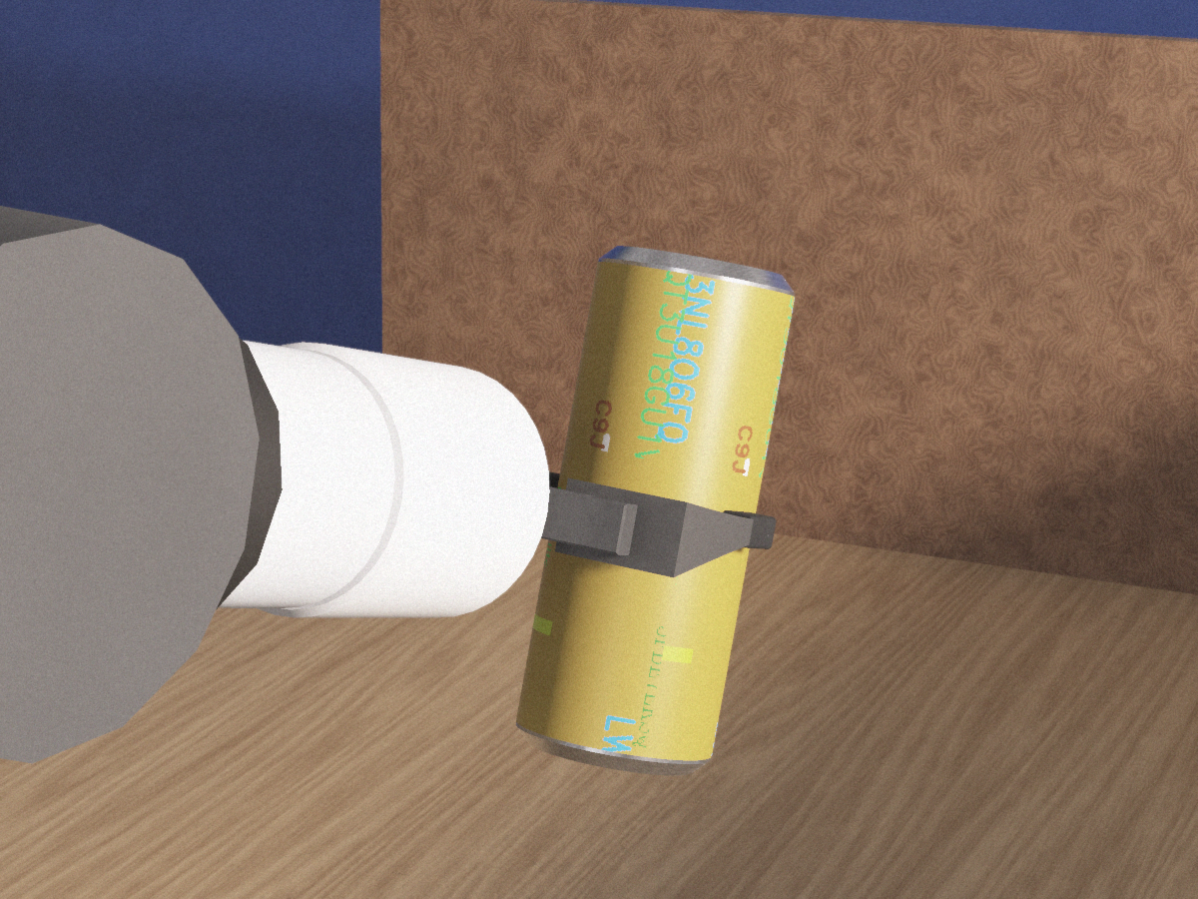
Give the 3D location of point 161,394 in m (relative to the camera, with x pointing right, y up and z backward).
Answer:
(-0.071, 0.009, -0.410)

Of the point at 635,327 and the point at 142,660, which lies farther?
the point at 635,327

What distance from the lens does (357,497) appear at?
0.503 meters

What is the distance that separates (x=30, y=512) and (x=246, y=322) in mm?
3422

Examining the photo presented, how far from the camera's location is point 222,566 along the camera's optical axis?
16.88 inches

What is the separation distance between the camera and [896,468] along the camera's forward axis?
1.837m

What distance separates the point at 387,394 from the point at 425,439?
0.040ft

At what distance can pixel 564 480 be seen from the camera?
667 millimetres

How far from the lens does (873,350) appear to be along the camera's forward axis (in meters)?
1.821

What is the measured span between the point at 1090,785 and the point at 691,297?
0.868 metres

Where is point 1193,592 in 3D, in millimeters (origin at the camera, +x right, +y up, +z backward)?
(415, -100, -1771)

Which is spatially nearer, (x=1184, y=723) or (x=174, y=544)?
(x=174, y=544)

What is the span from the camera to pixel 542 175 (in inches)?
74.47

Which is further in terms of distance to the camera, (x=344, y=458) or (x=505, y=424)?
(x=505, y=424)

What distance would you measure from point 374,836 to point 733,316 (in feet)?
2.518

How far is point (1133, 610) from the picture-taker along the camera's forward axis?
173.5cm

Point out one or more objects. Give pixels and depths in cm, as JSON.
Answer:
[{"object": "can", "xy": [668, 437], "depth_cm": 64.9}]

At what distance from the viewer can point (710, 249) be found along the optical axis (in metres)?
1.852
